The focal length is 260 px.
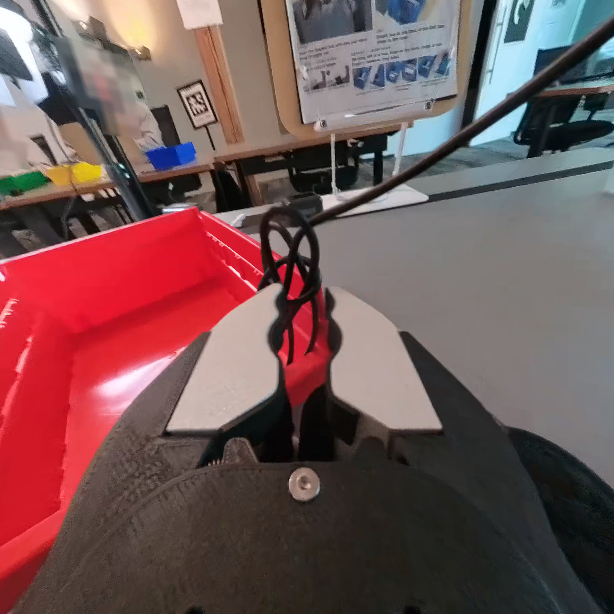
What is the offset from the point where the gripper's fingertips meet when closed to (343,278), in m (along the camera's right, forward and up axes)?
(0.051, 0.205, 0.029)

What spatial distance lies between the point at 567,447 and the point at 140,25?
7.674 m

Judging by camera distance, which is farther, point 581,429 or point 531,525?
point 581,429

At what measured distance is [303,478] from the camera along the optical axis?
5.2cm

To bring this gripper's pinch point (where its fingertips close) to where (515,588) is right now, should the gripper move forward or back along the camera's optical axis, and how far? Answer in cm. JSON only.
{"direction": "back", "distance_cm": 10.6}

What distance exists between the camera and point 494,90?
12.589ft

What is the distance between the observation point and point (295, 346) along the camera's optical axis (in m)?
0.217

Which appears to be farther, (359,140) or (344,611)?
(359,140)

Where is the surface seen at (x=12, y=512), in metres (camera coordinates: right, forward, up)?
(-0.166, 0.146, -0.116)

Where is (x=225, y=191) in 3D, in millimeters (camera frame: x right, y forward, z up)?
(-638, 2026, 907)

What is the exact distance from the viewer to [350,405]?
2.68 inches

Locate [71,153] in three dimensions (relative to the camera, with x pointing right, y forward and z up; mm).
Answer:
(-2067, 2264, 1353)

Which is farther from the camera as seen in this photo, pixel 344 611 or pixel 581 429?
pixel 581 429

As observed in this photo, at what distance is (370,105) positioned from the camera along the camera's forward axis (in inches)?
18.36

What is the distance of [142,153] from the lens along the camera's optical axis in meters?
1.637

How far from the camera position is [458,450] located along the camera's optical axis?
58 millimetres

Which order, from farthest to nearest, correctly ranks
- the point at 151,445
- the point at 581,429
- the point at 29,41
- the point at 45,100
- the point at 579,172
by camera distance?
the point at 45,100 → the point at 579,172 → the point at 29,41 → the point at 581,429 → the point at 151,445

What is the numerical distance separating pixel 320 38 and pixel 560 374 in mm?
579

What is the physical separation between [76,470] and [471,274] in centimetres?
42.3

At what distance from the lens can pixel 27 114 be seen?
2.447 metres

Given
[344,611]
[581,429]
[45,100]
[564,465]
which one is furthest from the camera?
[45,100]

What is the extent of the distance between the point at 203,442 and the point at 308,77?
0.584 meters

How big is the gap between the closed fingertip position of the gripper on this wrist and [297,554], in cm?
11.4

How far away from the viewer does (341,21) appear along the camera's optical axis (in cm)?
42.3

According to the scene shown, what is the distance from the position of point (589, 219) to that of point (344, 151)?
150.5 centimetres

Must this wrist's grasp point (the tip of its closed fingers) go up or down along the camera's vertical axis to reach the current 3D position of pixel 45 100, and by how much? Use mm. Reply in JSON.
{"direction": "up", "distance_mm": 1019}

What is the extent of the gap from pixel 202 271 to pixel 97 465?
356 mm
